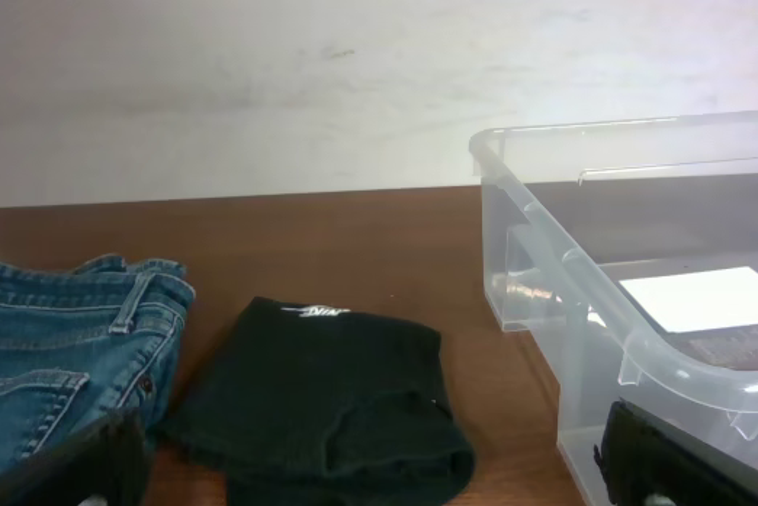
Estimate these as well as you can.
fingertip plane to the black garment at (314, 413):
13.5 cm
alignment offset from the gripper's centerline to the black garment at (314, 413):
Left 3.7 cm and down 12.5 cm
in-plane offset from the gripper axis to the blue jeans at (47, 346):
Left 23.4 cm and down 12.5 cm
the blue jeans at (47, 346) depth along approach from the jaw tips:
19.8 cm
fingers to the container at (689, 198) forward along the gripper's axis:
32.7 cm
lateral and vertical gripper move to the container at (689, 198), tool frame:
Right 27.4 cm and down 5.9 cm
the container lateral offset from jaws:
Right 27.4 cm
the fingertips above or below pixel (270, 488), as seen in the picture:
Above
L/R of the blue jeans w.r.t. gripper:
Left
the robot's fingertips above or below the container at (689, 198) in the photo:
Below
